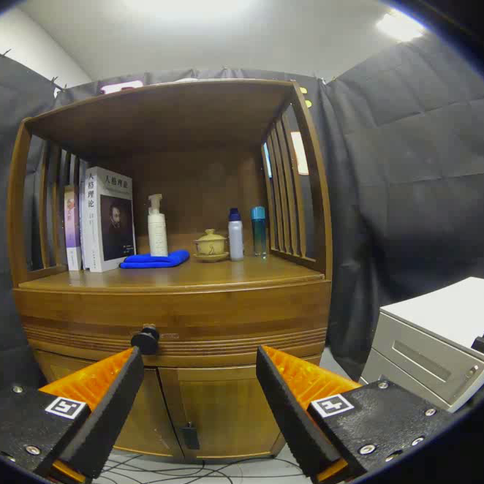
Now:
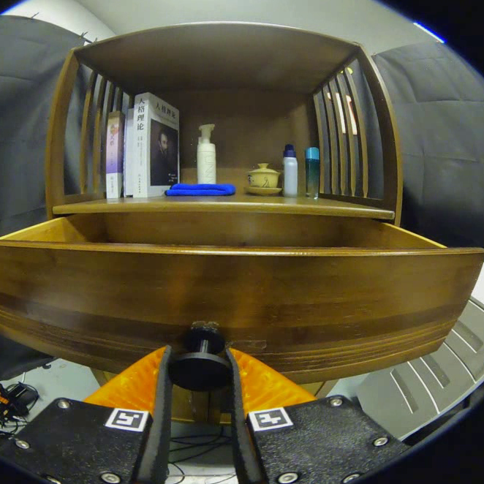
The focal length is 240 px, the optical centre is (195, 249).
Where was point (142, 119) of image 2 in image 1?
[92, 196]
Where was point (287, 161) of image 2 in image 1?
[232, 225]
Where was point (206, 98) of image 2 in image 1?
[157, 162]
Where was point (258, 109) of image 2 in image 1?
[206, 169]
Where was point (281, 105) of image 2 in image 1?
[230, 161]
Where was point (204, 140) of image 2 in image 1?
[153, 211]
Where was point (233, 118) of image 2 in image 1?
[184, 180]
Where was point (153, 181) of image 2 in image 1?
[106, 256]
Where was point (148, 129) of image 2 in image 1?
[97, 205]
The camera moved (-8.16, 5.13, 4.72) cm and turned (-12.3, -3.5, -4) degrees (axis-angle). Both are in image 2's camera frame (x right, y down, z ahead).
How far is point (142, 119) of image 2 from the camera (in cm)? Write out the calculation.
Same point in image 1: (92, 196)
Lens distortion: too large to triangulate
Estimated depth ≈ 41.4 cm
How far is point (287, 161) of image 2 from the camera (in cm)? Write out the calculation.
Same point in image 1: (232, 225)
Lens distortion: too large to triangulate
Estimated depth ≈ 48.6 cm
